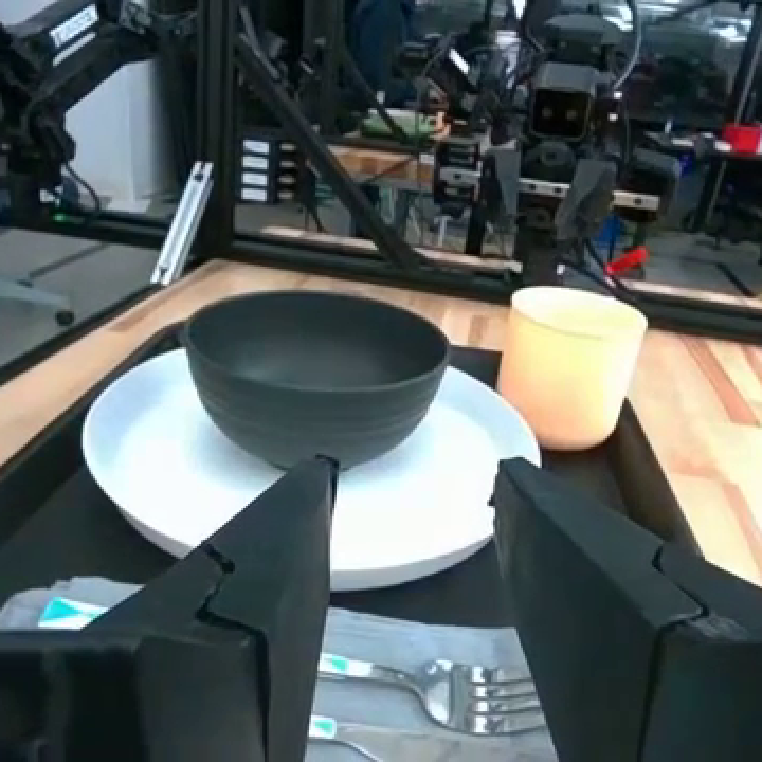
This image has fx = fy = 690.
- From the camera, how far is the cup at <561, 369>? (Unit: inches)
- 17.0 inches
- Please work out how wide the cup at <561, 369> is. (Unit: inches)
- 3.3 inches
